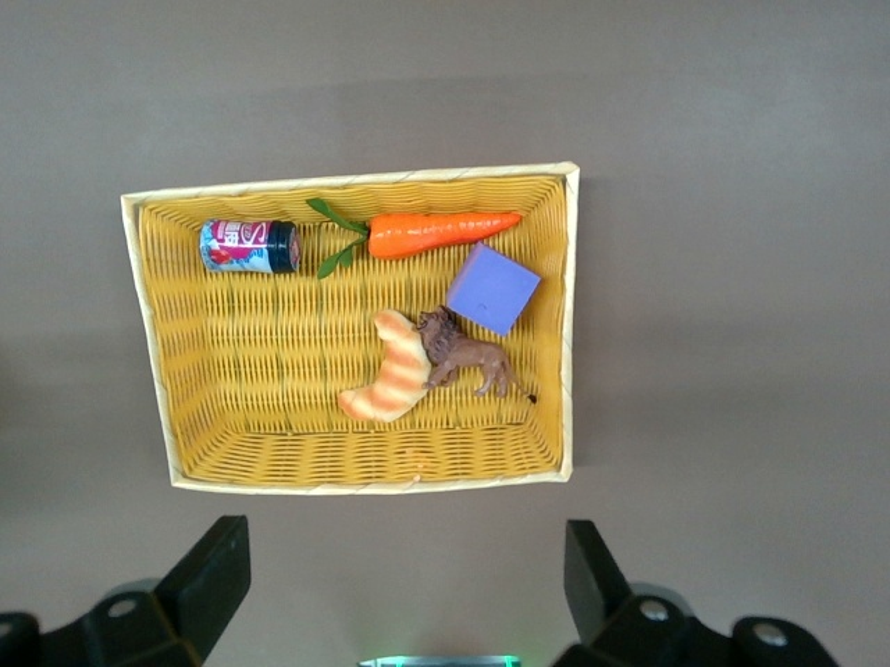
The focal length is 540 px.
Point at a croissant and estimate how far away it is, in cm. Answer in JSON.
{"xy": [397, 389], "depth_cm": 51.9}
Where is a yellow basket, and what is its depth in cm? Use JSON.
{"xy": [255, 353], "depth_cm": 54.8}
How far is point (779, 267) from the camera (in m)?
0.53
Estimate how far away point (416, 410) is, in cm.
55.5
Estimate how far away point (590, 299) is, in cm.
53.4
